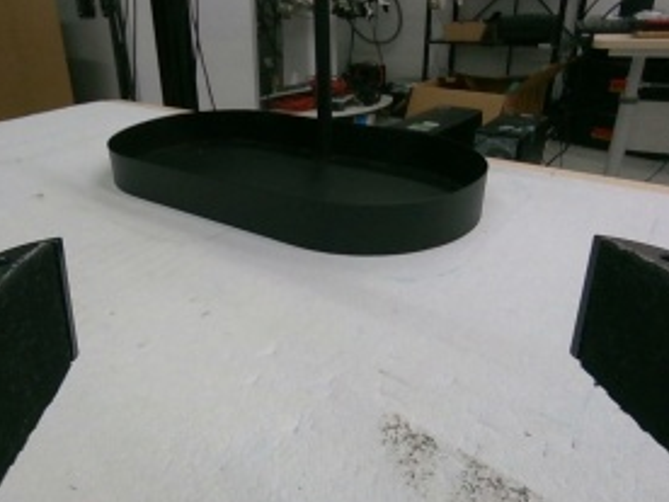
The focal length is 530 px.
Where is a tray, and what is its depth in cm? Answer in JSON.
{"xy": [299, 175], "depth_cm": 40.6}
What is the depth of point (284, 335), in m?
0.225
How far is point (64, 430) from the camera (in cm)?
18.2
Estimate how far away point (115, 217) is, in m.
0.351
